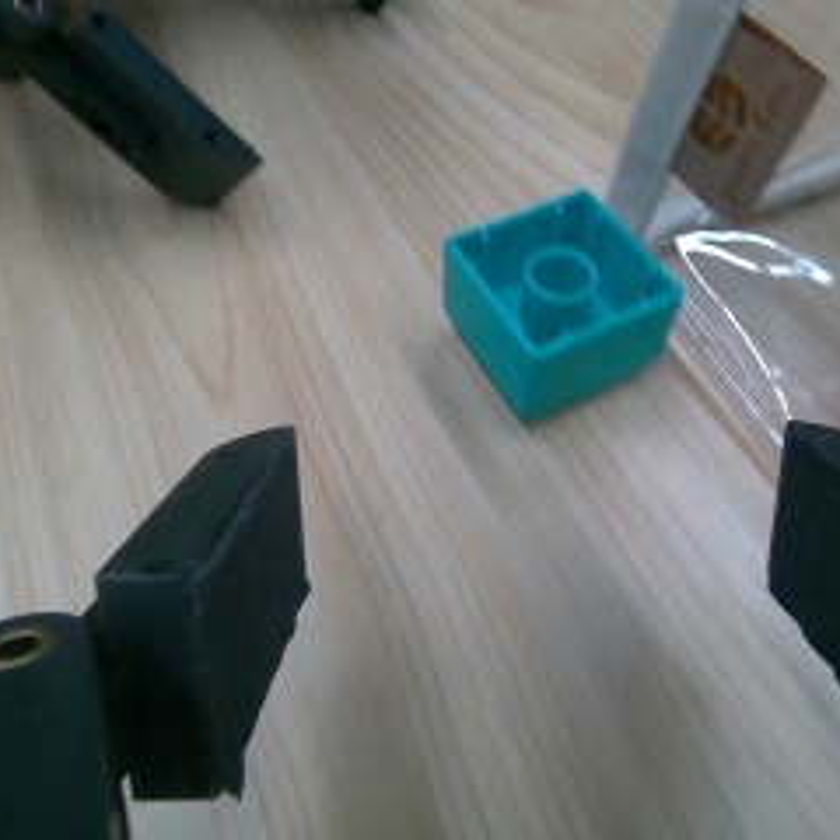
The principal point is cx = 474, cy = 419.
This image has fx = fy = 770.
Roughly where is the tan fabric tag relative to the camera, in millimeters? Use x right, y down, z forward for the axes and give x, y, z.
(46, -52, 121)
